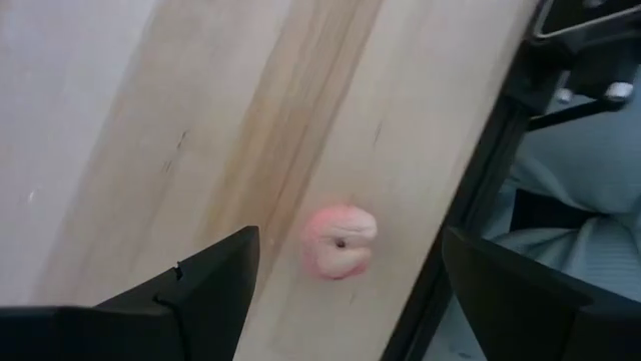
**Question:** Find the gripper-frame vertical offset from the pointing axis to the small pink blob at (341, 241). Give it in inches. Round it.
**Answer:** down by 1 in

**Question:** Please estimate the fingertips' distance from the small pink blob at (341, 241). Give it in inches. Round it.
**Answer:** approx. 2 in

